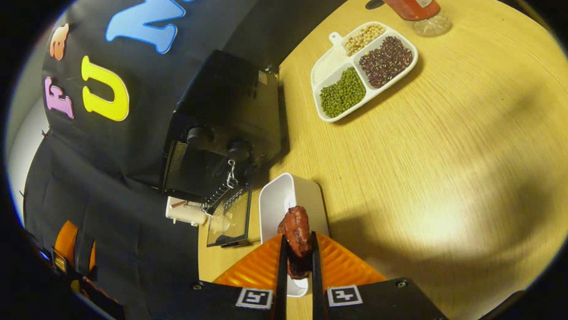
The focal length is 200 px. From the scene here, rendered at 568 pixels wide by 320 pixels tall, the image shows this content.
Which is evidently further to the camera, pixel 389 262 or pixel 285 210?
pixel 285 210

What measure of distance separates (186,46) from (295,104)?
379 mm

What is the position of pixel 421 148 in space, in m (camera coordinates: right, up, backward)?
(0.120, 0.010, -0.140)

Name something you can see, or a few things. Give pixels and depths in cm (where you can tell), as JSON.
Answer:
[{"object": "oven", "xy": [220, 129], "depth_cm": 26.5}, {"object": "white dish", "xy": [291, 202]}, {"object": "food", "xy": [296, 232], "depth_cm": 12.5}]

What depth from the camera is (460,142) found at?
0.108 m

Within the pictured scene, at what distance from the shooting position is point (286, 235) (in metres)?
0.133

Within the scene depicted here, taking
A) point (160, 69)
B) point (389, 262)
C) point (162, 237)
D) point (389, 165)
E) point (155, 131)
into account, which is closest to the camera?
point (389, 262)

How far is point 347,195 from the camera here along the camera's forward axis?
200mm

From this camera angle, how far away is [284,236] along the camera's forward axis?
13.8 cm

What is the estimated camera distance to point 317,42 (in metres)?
0.347

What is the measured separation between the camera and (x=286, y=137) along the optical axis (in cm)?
34.4

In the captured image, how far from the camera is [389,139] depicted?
17.2cm

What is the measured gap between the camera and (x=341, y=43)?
24.6 centimetres

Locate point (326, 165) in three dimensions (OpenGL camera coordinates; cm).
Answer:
(5.3, -0.8, -24.0)

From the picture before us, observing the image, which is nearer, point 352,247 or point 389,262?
point 389,262

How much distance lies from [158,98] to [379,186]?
27.60 inches

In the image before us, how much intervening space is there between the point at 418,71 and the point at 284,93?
295 mm

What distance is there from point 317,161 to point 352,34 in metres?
0.229
